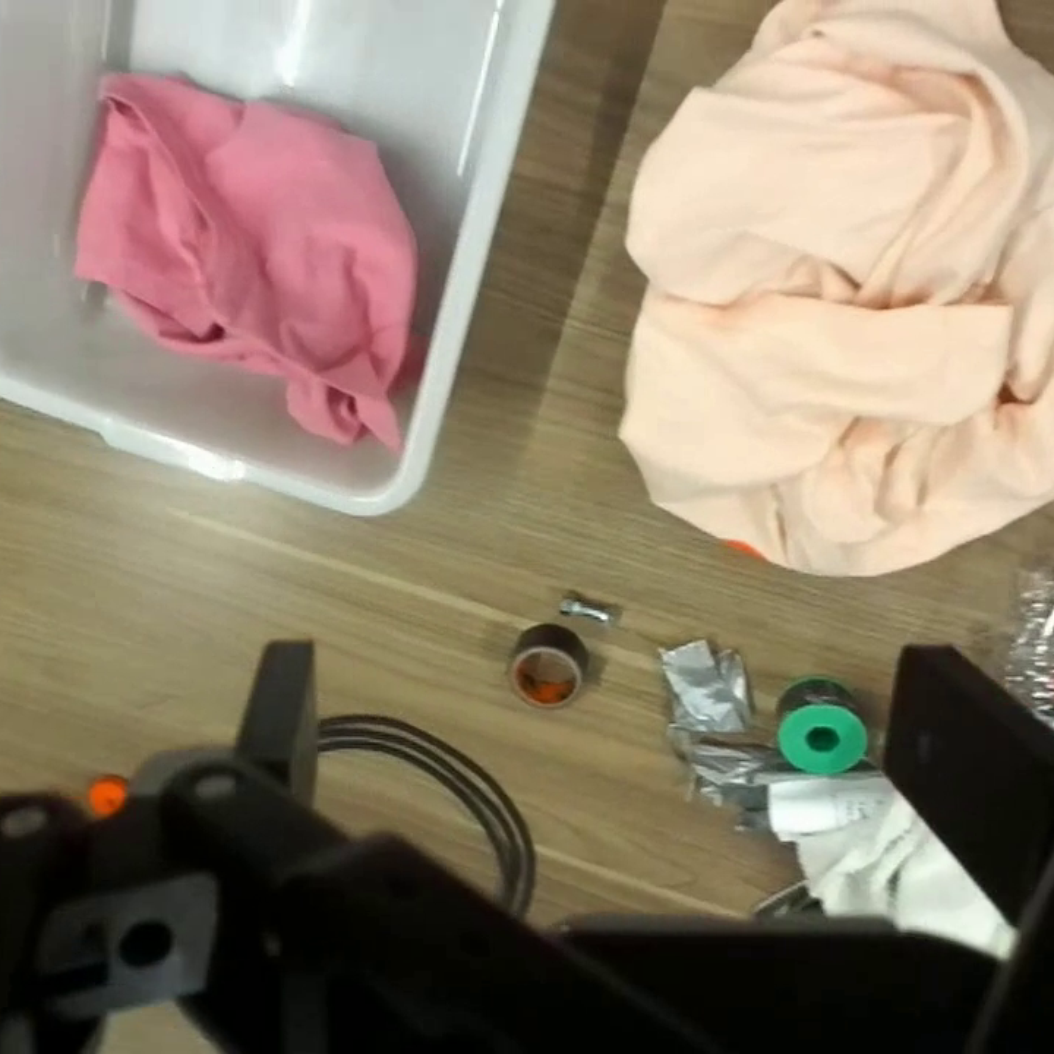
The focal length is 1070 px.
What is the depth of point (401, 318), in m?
0.531
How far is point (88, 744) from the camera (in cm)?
83.7
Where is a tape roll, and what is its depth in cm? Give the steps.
Position in the image: (548, 665)
Opposite edges: (508, 665), (593, 665)
Size in pixels = 593 - 508 = 85 px
Actual size ~ 5.3 cm
Distance from the camera = focal length * actual size / size in pixels = 1070 * 5.3 / 85 = 66.7 cm
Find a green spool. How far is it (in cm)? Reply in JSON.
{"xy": [821, 726], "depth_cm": 64.2}
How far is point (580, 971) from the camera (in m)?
0.079
